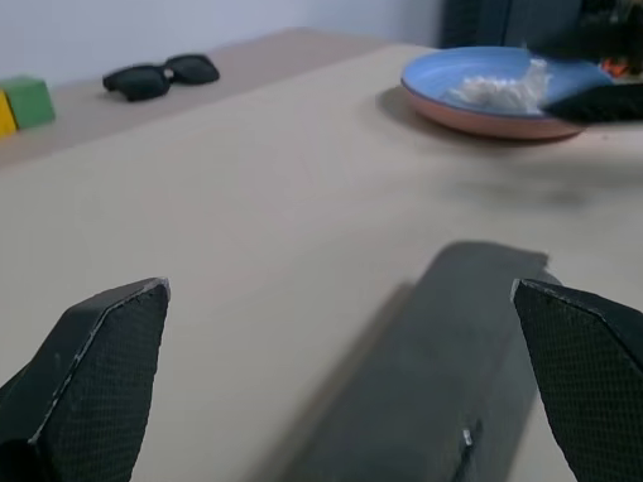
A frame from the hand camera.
How far does pixel (622, 346) lie from the point of view of this shot? A rough figure will do.

7 cm

Give me the depth of pixel (551, 347). A rough figure will do.

9 cm

I need the actual distance from pixel (586, 435) to pixel (614, 106), not the on-screen one. A rough figure will do.

28 cm

How much further from the lens than pixel (598, 305) is pixel (292, 380)? A rough figure will do.

13 cm

What distance separates pixel (586, 435) from the camera? A rough figure will do.

8 cm

What's the camera's distance to pixel (641, 53)? A rough figure will do.

32 cm

What's the depth of pixel (614, 106) in this frame? A rough figure will do.

30 cm

How far is pixel (641, 53) located from pixel (551, 347)? A rough figure will do.

32 cm

